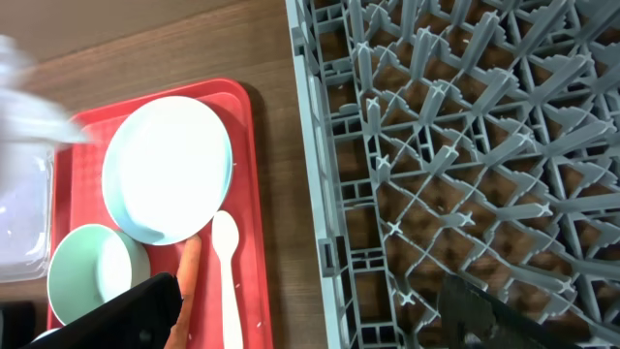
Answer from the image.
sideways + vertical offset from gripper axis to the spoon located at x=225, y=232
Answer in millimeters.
Shift 96 mm left and 141 mm down.

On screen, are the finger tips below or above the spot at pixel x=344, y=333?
In the image, the finger tips are above the spot at pixel x=344, y=333.

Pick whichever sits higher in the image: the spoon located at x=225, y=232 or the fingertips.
In the image, the spoon located at x=225, y=232 appears higher than the fingertips.

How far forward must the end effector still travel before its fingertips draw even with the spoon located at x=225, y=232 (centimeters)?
23.0 cm ahead.

